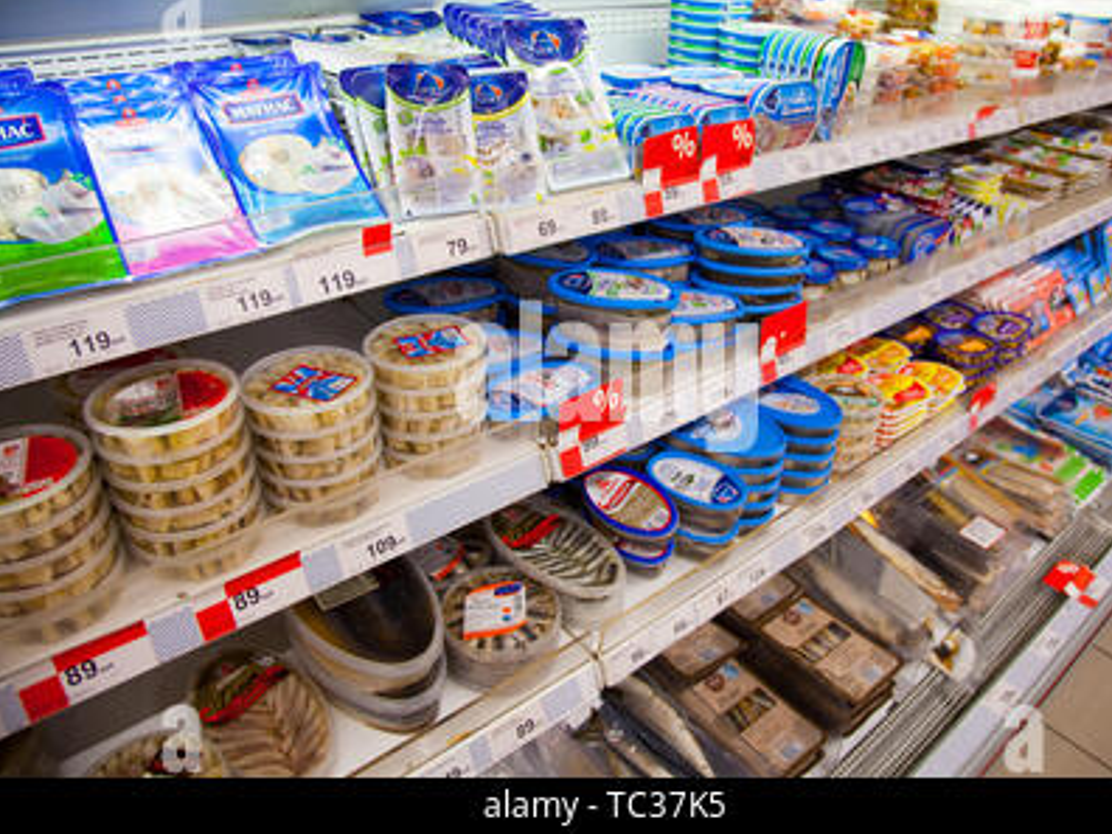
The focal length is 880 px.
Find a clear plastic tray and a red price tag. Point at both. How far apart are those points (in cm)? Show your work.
Clear plastic tray: pixel (164, 433), depth: about 69.3 cm
Red price tag: pixel (591, 428), depth: about 95.1 cm
Gap across the image: about 33.2 cm
Depth gap = 95.1 - 69.3 = 25.8 cm
Straight-line distance = sqrt(gap across the image^2 + depth gap^2) = sqrt(33.2^2 + 25.8^2) = 42.0 cm
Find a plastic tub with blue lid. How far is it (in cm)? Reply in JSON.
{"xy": [616, 307], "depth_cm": 100.8}
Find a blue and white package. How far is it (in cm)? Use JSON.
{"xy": [285, 153], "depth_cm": 76.5}
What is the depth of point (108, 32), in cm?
94.2
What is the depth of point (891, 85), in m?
1.277
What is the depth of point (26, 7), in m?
0.886
